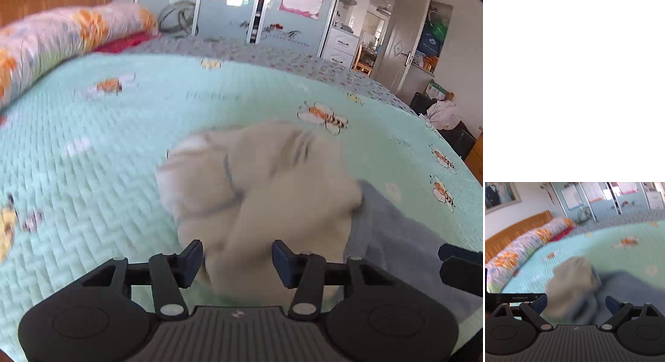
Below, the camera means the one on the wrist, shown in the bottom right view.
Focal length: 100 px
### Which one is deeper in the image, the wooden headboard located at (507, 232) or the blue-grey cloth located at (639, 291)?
The wooden headboard.

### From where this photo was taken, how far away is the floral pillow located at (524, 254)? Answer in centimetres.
87.8 cm.

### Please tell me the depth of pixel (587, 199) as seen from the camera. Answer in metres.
1.979 m.

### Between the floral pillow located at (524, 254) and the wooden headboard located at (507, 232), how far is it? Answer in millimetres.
635 mm.

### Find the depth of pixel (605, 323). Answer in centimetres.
6.0 cm.

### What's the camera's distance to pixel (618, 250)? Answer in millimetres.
484 mm.

